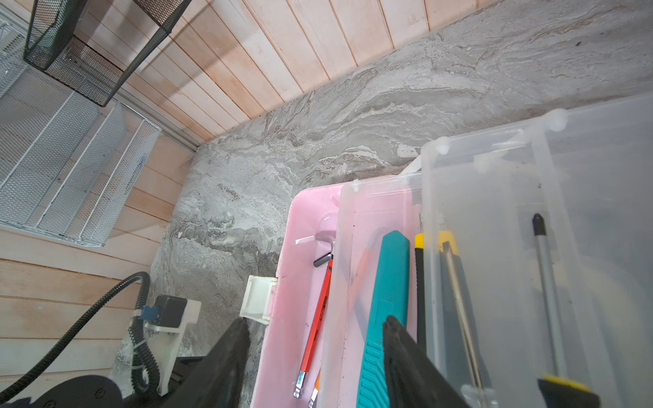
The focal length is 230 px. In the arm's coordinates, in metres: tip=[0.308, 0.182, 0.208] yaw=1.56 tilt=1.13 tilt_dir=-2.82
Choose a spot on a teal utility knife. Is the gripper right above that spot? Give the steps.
Teal utility knife: pixel (389, 274)
Spot straight below the gripper: (419, 342)
Error right in the picture ≈ 0.007 m, after correcting for the viewing angle (in raw pixels, the point is left of the landing spot)
Error up in the picture ≈ 0.043 m
Picture right, in the arm's axes = (cos(yaw), sin(yaw)) = (cos(1.56), sin(1.56)) = (0.011, 1.000)
Picture up, in the arm's axes = (-sin(yaw), cos(yaw)) = (-1.000, 0.011)
Move = error right * picture right + error up * picture up = 0.007 * (0.011, 1.000) + 0.043 * (-1.000, 0.011) = (-0.043, 0.007) m
Goal = tip + move = (0.308, 0.182) + (-0.043, 0.007) = (0.265, 0.189) m
Distance to move = sqrt((-0.043)^2 + 0.007^2) = 0.044 m
Lined up (within 0.02 m)? 0.044 >= 0.02, so no
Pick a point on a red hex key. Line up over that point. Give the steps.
Red hex key: pixel (319, 314)
Spot straight below the gripper: (419, 342)
Error right in the picture ≈ -0.107 m
Error up in the picture ≈ 0.031 m
Picture right, in the arm's axes = (cos(yaw), sin(yaw)) = (cos(1.56), sin(1.56)) = (0.011, 1.000)
Picture up, in the arm's axes = (-sin(yaw), cos(yaw)) = (-1.000, 0.011)
Move = error right * picture right + error up * picture up = -0.107 * (0.011, 1.000) + 0.031 * (-1.000, 0.011) = (-0.032, -0.107) m
Goal = tip + move = (0.308, 0.182) + (-0.032, -0.107) = (0.276, 0.075) m
Distance to move = sqrt((-0.032)^2 + (-0.107)^2) = 0.112 m
Lined up before the move (within 0.02 m)? 0.112 >= 0.02, so no
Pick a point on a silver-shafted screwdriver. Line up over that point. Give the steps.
Silver-shafted screwdriver: pixel (545, 283)
Spot straight below the gripper: (419, 342)
Error right in the picture ≈ 0.092 m
Error up in the picture ≈ 0.020 m
Picture right, in the arm's axes = (cos(yaw), sin(yaw)) = (cos(1.56), sin(1.56)) = (0.011, 1.000)
Picture up, in the arm's axes = (-sin(yaw), cos(yaw)) = (-1.000, 0.011)
Move = error right * picture right + error up * picture up = 0.092 * (0.011, 1.000) + 0.020 * (-1.000, 0.011) = (-0.019, 0.092) m
Goal = tip + move = (0.308, 0.182) + (-0.019, 0.092) = (0.289, 0.274) m
Distance to move = sqrt((-0.019)^2 + 0.092^2) = 0.094 m
Lined up before the move (within 0.02 m)? 0.094 >= 0.02, so no
